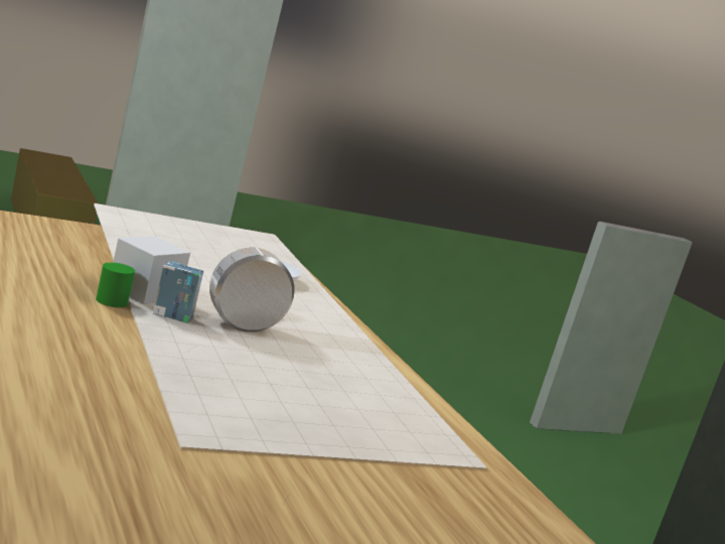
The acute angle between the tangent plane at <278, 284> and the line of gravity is 0 deg.
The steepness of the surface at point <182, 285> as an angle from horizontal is 90 deg.
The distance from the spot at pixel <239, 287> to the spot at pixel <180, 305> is 6.2 cm.
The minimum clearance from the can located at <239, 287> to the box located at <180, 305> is 1.0 cm.
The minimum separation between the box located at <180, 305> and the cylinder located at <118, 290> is 2.9 cm.
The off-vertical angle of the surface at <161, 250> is 88 deg.
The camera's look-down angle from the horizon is 14 deg.
